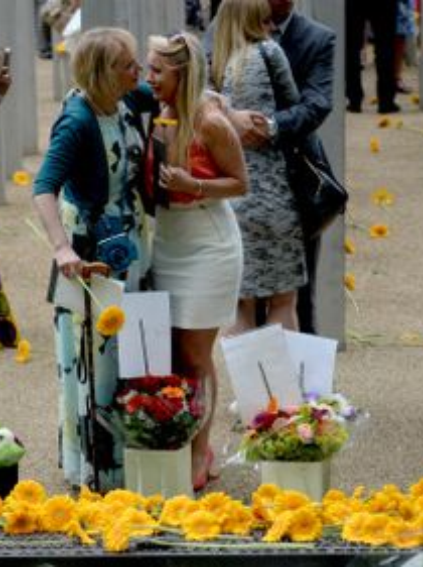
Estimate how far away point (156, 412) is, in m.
14.544
